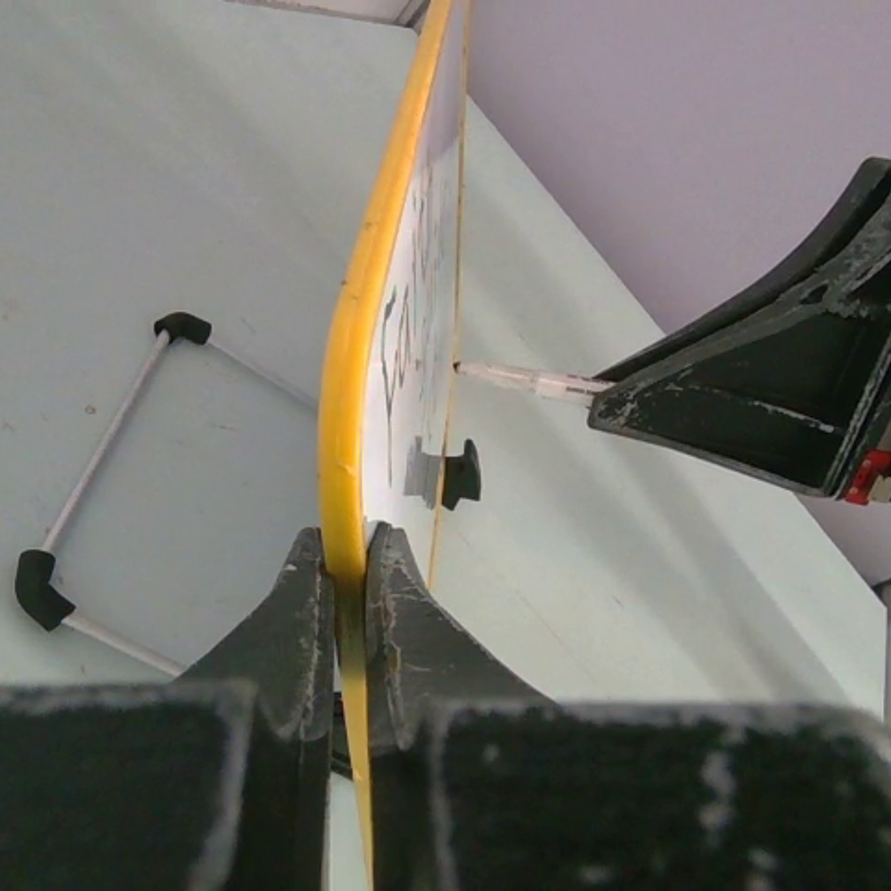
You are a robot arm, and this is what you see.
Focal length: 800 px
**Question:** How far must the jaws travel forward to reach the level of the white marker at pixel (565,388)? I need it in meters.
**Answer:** The white marker at pixel (565,388): 0.124 m.

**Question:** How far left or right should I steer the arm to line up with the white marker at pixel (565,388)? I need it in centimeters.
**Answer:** That's 7.5 cm to the right.

